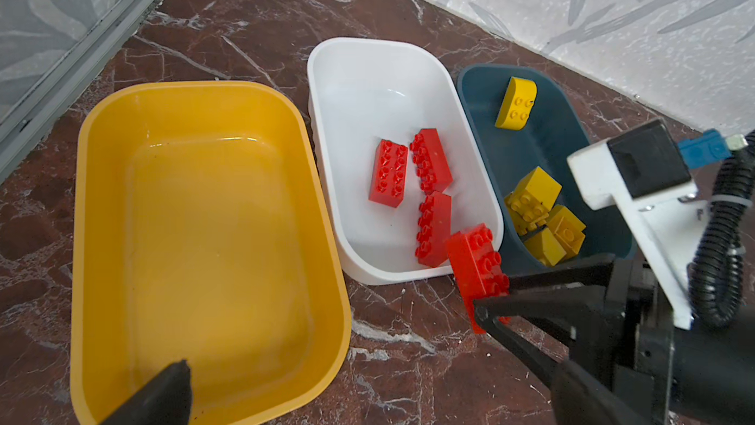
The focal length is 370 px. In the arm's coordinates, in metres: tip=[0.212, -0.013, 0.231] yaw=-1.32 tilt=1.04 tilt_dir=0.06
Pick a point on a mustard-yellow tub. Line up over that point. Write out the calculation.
Mustard-yellow tub: at (106, 247)
Where the gripper would land: (290, 404)
Offset right in the picture ≈ -0.136 m
Offset up in the picture ≈ 0.091 m
Picture right, in the arm's axes = (cos(yaw), sin(yaw)) = (cos(-1.32), sin(-1.32)) = (0.248, -0.969)
Picture up, in the arm's axes = (-sin(yaw), cos(yaw)) = (0.969, 0.248)
Move = offset right · picture right + offset up · picture up = -0.136 · (0.248, -0.969) + 0.091 · (0.969, 0.248) = (0.054, 0.154) m
New position = tip + move = (0.212, -0.013) + (0.054, 0.154) = (0.266, 0.141) m
Distance to move = √(0.054² + 0.154²) = 0.163 m
Lined up to begin with (within 0.02 m)? 0.163 ≥ 0.02, so no
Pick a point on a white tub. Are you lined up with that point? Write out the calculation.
White tub: at (360, 106)
Where the gripper would land: (290, 404)
Offset right in the picture ≈ 0.060 m
Offset up in the picture ≈ 0.287 m
Picture right, in the arm's axes = (cos(yaw), sin(yaw)) = (cos(-1.32), sin(-1.32)) = (0.248, -0.969)
Picture up, in the arm's axes = (-sin(yaw), cos(yaw)) = (0.969, 0.248)
Move = offset right · picture right + offset up · picture up = 0.060 · (0.248, -0.969) + 0.287 · (0.969, 0.248) = (0.293, 0.013) m
New position = tip + move = (0.212, -0.013) + (0.293, 0.013) = (0.505, 0.000) m
Distance to move = √(0.293² + 0.013²) = 0.293 m
Lined up (within 0.02 m)? 0.293 ≥ 0.02, so no
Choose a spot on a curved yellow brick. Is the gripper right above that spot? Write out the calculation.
Curved yellow brick: at (515, 103)
Where the gripper would land: (290, 404)
Offset right in the picture ≈ 0.254 m
Offset up in the picture ≈ 0.307 m
Picture right, in the arm's axes = (cos(yaw), sin(yaw)) = (cos(-1.32), sin(-1.32)) = (0.248, -0.969)
Picture up, in the arm's axes = (-sin(yaw), cos(yaw)) = (0.969, 0.248)
Move = offset right · picture right + offset up · picture up = 0.254 · (0.248, -0.969) + 0.307 · (0.969, 0.248) = (0.360, -0.170) m
New position = tip + move = (0.212, -0.013) + (0.360, -0.170) = (0.572, -0.183) m
Distance to move = √(0.360² + (-0.170)²) = 0.398 m
Lined up (within 0.02 m)? 0.398 ≥ 0.02, so no
